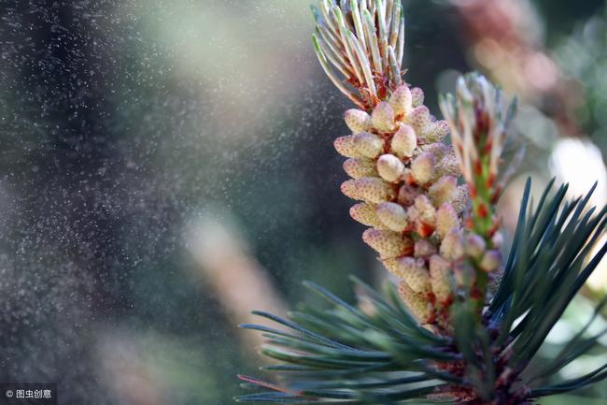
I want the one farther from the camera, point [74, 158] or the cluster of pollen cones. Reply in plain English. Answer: Point [74, 158], I'd say.
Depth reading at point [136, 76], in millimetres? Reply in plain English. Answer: Somewhere near 225 mm.
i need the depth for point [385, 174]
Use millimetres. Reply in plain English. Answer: Roughly 152 mm from the viewpoint.
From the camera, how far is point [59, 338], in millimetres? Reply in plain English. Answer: Close to 217 mm.
